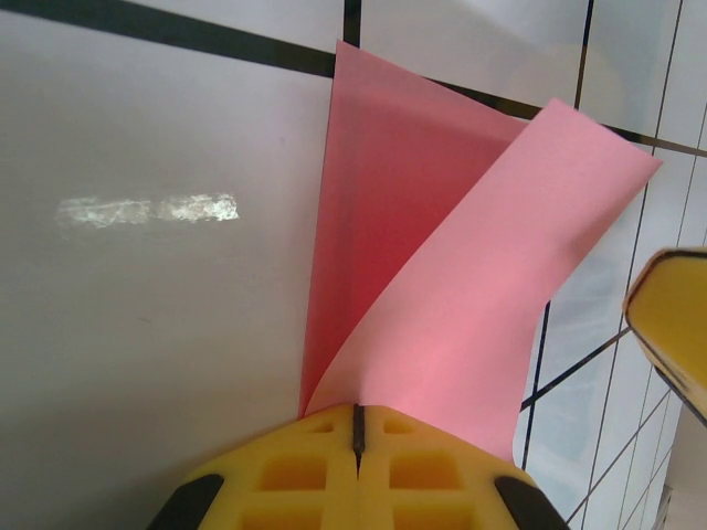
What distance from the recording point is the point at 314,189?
76 mm

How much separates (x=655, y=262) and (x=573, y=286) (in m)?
0.091

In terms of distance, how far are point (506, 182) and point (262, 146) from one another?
76 mm

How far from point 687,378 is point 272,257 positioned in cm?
7.7

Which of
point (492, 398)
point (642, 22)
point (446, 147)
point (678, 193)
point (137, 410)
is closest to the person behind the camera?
point (137, 410)

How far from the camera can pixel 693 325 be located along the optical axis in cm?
7.8

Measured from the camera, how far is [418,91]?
8.9 centimetres

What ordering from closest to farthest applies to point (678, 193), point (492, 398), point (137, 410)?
point (137, 410), point (492, 398), point (678, 193)

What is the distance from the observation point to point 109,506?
0.205 feet

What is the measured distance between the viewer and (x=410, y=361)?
10.5 cm

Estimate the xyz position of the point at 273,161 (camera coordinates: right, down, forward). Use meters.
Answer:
(-0.012, -0.017, 0.070)

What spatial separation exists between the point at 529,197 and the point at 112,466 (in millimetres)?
121

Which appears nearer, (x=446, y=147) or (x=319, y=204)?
(x=319, y=204)

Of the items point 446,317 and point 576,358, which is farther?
point 576,358

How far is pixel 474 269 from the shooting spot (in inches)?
4.59

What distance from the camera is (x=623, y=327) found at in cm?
23.7

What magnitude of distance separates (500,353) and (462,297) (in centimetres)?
3.5

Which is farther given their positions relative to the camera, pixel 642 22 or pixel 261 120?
pixel 642 22

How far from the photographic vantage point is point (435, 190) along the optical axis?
100 millimetres

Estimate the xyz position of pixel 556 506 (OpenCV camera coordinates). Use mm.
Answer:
(102, 119, 215)

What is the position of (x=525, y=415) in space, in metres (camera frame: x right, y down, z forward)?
(0.066, 0.056, 0.164)

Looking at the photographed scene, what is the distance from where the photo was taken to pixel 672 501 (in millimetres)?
538

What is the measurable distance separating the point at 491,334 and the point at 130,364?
102 mm

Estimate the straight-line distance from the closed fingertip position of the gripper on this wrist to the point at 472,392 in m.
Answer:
0.051

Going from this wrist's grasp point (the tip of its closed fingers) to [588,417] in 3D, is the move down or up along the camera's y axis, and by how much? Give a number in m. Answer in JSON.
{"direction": "down", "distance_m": 0.043}

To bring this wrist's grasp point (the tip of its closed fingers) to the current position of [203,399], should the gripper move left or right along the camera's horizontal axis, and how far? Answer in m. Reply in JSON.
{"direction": "left", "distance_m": 0.025}

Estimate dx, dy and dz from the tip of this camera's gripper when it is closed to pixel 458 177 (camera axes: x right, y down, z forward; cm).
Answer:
(2.4, -5.6, 1.1)
